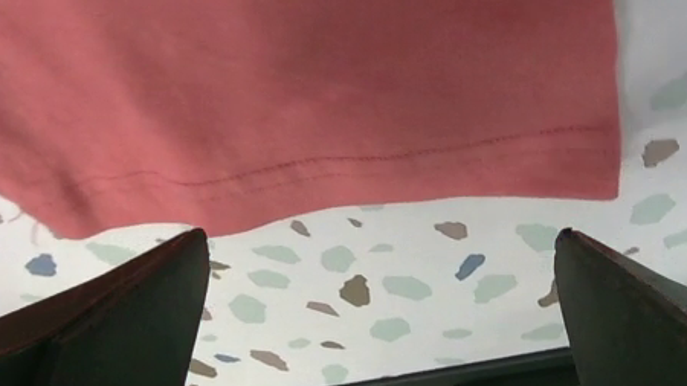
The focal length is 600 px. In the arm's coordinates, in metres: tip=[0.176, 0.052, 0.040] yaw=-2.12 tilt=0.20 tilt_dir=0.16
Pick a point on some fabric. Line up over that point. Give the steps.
Fabric: at (226, 16)
Where the gripper would land: (397, 153)
Offset right in the picture ≈ -0.044 m
Offset up in the picture ≈ 0.042 m
Picture right, in the arm's axes = (cos(yaw), sin(yaw)) = (cos(-2.12), sin(-2.12)) = (-0.522, -0.853)
Picture up, in the arm's axes = (-sin(yaw), cos(yaw)) = (0.853, -0.522)
Move = offset right × picture right + offset up × picture up = -0.044 × (-0.522, -0.853) + 0.042 × (0.853, -0.522) = (0.059, 0.016) m
New position = tip + move = (0.176, 0.052) + (0.059, 0.016) = (0.235, 0.068) m
Length of the move = √(0.059² + 0.016²) = 0.061 m
Lined up before the move (within 0.02 m)? 0.061 ≥ 0.02, so no
